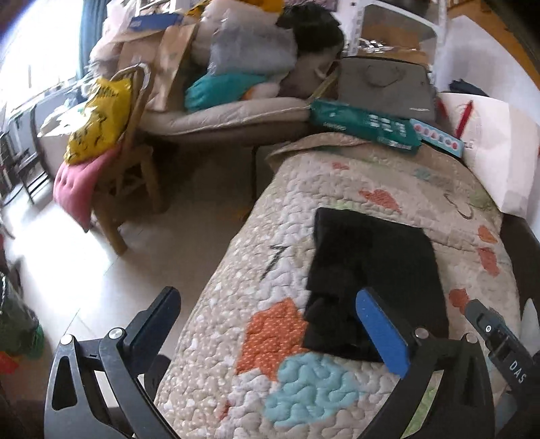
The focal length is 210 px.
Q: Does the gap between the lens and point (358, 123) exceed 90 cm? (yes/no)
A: no
